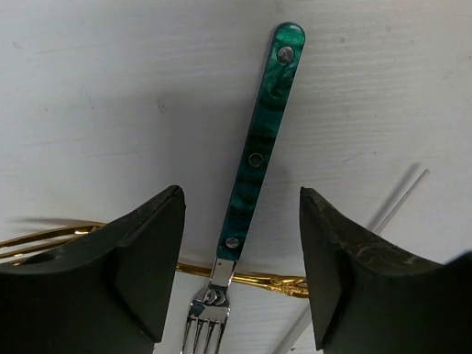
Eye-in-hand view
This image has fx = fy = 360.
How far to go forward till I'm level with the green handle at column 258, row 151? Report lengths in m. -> Looks like 0.019 m.
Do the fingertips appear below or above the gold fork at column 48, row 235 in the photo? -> In the photo, the fingertips are above the gold fork at column 48, row 235.
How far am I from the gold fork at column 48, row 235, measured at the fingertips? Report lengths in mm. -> 109 mm from the fingertips.
